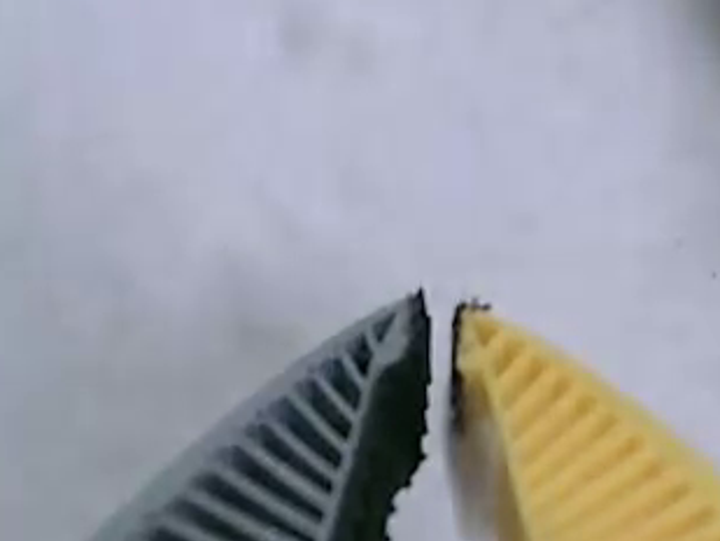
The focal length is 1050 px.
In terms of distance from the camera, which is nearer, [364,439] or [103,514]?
[364,439]

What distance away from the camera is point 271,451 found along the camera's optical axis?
0.107 meters

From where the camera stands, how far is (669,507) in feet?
0.319

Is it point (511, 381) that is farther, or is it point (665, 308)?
point (665, 308)

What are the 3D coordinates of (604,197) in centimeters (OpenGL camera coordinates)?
(4.3, 1.3, -18.4)

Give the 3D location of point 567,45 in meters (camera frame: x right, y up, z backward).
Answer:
(0.039, 0.042, -0.193)

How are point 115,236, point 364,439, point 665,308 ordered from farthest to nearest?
point 115,236 > point 665,308 > point 364,439

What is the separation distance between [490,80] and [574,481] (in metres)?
0.110

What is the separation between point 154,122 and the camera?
8.53 inches

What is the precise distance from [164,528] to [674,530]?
4.5cm

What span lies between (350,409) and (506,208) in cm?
8.5

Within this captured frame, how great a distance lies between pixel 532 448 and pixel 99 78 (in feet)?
0.485

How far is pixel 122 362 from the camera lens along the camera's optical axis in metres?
0.204

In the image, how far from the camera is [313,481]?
10.4cm

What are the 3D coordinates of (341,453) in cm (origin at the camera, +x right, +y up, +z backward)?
(-0.2, -1.8, -10.6)

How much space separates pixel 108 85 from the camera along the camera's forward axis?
223 mm

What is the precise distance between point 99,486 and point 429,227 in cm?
7.4

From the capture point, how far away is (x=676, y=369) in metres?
0.172

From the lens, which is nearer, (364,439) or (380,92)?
(364,439)

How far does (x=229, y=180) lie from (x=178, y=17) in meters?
0.040

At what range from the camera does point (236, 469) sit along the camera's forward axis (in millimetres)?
104

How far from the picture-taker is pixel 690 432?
0.169m

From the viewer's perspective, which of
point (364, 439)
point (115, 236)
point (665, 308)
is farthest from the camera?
point (115, 236)
